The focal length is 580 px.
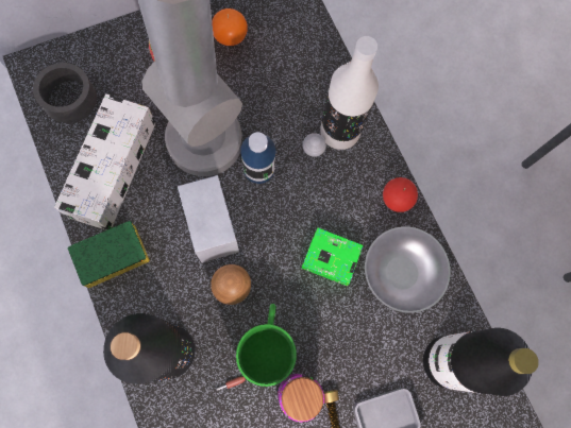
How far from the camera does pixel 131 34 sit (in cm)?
111.8

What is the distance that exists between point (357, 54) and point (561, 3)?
5.159 ft

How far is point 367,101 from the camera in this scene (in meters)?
0.890

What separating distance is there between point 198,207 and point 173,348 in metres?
0.261

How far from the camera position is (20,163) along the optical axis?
5.847ft

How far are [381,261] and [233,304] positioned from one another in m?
0.269

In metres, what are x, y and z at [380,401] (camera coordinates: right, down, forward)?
(0.158, 0.314, 0.958)

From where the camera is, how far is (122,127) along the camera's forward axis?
0.995 meters

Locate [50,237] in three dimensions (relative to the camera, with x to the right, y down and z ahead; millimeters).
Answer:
(-690, 68, 1728)

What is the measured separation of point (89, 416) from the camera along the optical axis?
5.270ft

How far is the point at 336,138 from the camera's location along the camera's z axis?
3.369 feet

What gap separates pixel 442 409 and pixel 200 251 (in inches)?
19.03

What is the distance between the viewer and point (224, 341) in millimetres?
979

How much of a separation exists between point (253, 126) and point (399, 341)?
1.539ft

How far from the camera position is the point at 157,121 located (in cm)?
107.5

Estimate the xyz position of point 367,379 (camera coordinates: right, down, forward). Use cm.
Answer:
(13.8, 28.0, 96.9)

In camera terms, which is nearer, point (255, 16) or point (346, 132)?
point (346, 132)

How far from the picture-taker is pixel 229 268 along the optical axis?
37.52 inches

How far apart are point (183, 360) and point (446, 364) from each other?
0.389 meters
